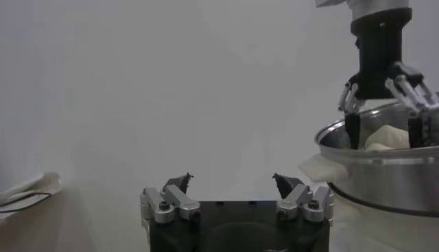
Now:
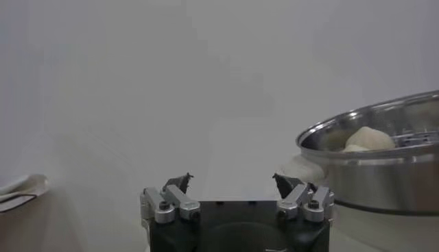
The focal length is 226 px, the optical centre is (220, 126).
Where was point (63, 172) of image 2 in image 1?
[76, 170]
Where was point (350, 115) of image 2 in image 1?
[371, 113]
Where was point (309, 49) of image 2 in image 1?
[323, 47]
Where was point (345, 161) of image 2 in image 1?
[369, 160]
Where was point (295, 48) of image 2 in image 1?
[308, 46]
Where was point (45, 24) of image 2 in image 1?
[60, 24]
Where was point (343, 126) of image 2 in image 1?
[364, 124]
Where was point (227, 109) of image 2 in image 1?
[239, 109]
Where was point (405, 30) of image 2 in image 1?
[423, 26]
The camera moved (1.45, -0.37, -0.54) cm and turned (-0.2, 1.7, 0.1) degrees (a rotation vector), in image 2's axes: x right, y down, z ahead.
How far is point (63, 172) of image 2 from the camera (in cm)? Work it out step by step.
Same point in image 1: (76, 170)
Lens distortion: small
With the camera's turn undone = (76, 170) rotated by (0.2, -1.7, -0.1) degrees = (67, 170)
Parallax in x = 67 − 63 = 4 px, too small to triangulate
Estimated depth ≈ 62.8 cm
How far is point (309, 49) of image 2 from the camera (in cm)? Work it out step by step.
Same point in image 1: (323, 47)
Lens distortion: small
With the camera's turn undone = (323, 47) rotated by (0.2, -1.7, -0.1) degrees = (315, 47)
Parallax in x = 315 − 309 = 6 px, too small to triangulate
Estimated depth ≈ 64.8 cm
